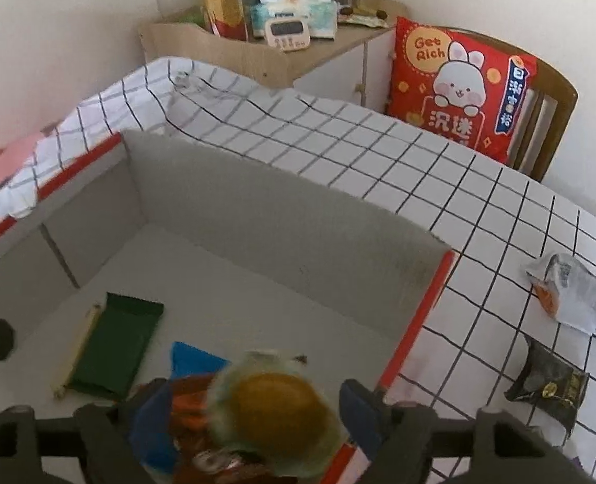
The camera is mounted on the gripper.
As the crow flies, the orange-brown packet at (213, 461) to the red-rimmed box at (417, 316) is 0.12 m.
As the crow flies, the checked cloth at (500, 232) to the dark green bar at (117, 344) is 0.38 m.
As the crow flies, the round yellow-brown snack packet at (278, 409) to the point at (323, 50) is 0.68 m.
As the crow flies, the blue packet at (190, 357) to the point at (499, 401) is 0.23 m.
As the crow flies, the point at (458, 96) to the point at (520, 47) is 0.26 m.
